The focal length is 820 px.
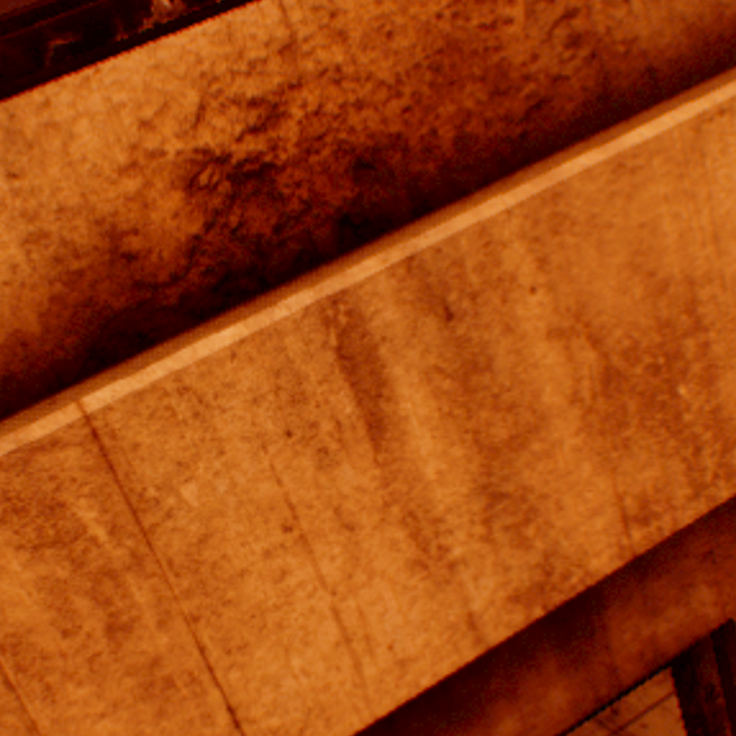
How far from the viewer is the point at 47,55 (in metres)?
1.12

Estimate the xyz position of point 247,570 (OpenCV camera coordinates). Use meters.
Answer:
(-0.18, 0.29, 1.14)

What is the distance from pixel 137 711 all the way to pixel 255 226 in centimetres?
73

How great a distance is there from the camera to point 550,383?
136cm

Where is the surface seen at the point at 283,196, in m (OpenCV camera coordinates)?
(-0.14, -0.25, 1.25)

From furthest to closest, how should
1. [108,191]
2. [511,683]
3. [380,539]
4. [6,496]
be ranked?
[511,683]
[380,539]
[108,191]
[6,496]

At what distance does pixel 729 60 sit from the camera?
1631 millimetres

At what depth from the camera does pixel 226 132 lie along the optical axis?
120 centimetres

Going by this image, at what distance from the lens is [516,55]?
1.42m

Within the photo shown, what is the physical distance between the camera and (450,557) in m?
1.31

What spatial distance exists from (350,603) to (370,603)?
1.4 inches

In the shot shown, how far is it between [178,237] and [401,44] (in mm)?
448

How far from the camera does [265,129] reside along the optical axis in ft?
4.03

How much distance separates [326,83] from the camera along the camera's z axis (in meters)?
1.27

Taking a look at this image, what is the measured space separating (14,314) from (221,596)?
49 cm

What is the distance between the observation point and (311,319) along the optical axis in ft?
3.77

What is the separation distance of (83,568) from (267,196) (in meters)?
0.60

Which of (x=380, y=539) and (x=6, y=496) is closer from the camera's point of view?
(x=6, y=496)

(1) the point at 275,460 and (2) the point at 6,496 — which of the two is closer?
(2) the point at 6,496

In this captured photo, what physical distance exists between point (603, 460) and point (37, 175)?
0.99m

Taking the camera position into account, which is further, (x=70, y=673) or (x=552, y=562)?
(x=552, y=562)

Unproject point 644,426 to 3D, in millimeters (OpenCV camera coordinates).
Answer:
(451, 111, 1470)

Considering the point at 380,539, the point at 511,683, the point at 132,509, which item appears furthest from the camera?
the point at 511,683
